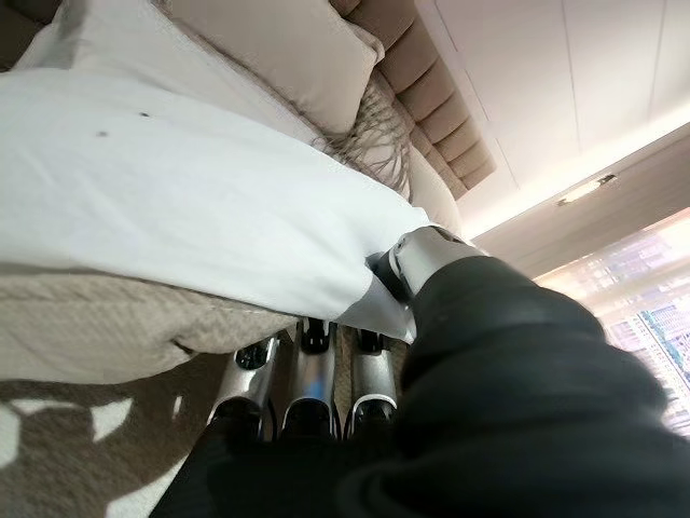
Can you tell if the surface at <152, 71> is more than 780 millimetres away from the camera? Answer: Nope.
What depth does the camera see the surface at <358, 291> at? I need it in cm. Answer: 11.1
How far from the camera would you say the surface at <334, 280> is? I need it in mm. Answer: 110
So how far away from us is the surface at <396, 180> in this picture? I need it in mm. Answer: 1331
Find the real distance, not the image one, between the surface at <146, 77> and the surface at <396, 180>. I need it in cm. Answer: 94.6
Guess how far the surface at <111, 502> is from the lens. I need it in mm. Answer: 217
